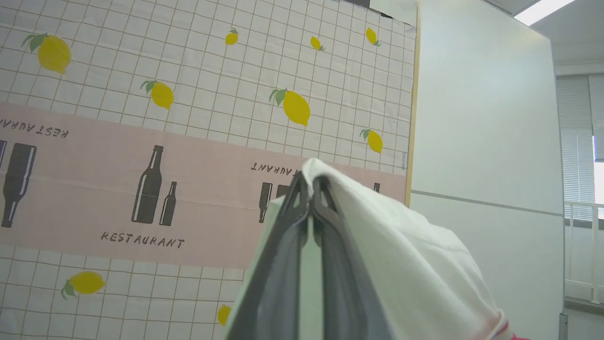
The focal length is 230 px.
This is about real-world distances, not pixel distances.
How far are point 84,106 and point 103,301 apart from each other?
45.7cm

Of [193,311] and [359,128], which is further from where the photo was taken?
[359,128]

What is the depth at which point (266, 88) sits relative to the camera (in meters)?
0.643

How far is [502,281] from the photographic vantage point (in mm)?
950

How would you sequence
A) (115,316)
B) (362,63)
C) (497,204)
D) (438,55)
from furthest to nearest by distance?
(497,204) → (438,55) → (362,63) → (115,316)

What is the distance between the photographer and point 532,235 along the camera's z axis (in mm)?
1019

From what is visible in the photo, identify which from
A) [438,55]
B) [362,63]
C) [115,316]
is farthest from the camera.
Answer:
[438,55]

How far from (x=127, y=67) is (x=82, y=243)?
434 millimetres

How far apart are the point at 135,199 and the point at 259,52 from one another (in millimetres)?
502

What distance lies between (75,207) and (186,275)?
30.0 cm

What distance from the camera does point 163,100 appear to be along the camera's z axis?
57.3cm

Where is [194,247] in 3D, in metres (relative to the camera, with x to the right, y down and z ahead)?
(-0.262, 0.209, 0.555)

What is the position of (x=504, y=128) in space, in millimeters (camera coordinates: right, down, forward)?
(858, -140, 940)

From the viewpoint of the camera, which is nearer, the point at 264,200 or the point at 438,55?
the point at 264,200

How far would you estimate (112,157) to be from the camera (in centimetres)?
53.6

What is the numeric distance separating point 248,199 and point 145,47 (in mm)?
472

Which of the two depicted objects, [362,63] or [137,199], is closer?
[137,199]

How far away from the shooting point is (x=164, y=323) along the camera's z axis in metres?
0.517

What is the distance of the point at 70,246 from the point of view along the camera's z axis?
0.496 m

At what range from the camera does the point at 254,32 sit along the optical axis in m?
0.648

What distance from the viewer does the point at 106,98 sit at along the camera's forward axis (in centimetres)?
54.4

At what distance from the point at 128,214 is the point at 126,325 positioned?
25.3 centimetres

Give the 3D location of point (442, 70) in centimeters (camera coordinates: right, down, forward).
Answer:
(52.2, -33.8, 83.6)
